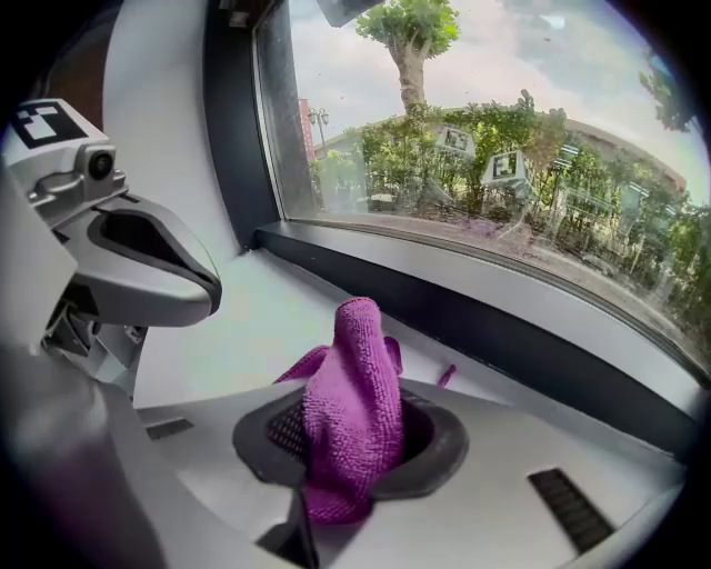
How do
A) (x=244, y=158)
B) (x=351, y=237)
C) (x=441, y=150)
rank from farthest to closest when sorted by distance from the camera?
1. (x=244, y=158)
2. (x=351, y=237)
3. (x=441, y=150)

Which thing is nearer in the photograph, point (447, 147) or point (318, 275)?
point (447, 147)

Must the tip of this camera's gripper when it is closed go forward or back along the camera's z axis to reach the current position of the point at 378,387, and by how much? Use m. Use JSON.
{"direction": "back", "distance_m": 0.042}

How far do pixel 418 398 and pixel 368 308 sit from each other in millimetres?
55

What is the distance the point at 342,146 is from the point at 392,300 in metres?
0.250

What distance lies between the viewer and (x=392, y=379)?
7.0 cm

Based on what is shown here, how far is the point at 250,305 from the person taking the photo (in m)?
0.209

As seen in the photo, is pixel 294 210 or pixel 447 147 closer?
pixel 447 147

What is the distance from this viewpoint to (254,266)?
1.026 ft

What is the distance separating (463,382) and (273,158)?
52.7 centimetres

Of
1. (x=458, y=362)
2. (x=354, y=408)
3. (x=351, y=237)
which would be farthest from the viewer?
(x=351, y=237)

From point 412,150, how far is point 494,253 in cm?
14.4

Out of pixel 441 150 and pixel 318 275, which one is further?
pixel 318 275

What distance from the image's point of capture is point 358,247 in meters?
0.177

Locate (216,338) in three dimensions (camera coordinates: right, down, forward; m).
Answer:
(-0.168, 0.059, 0.165)

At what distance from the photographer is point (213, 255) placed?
349 millimetres

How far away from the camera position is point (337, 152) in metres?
0.229

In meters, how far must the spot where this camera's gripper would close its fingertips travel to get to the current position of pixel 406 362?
0.048

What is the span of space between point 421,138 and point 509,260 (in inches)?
6.17

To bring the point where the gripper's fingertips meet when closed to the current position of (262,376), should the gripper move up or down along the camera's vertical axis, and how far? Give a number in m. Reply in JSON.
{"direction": "down", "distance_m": 0.021}

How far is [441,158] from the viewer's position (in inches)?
5.42

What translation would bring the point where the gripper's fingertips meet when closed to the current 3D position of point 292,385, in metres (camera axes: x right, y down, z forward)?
(-0.028, 0.001, -0.022)

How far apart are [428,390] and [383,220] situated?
0.691 ft

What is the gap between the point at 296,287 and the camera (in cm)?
22.6

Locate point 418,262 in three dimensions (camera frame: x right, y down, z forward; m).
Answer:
(0.053, -0.023, 0.136)

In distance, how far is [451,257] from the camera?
0.138 metres

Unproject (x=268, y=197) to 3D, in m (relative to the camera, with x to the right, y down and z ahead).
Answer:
(-0.216, -0.230, 0.360)
